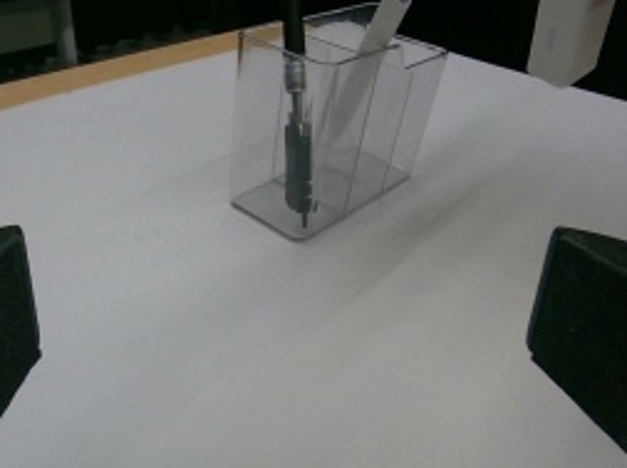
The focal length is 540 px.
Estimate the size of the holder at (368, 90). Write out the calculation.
True span ≈ 13.6 cm
Edge pixels: (331, 224), (344, 9)
Span in pixels = sqrt((344 - 331)^2 + (224 - 9)^2) = 215 px
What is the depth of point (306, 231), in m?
0.306
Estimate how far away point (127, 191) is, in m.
0.341
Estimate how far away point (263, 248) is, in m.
0.303
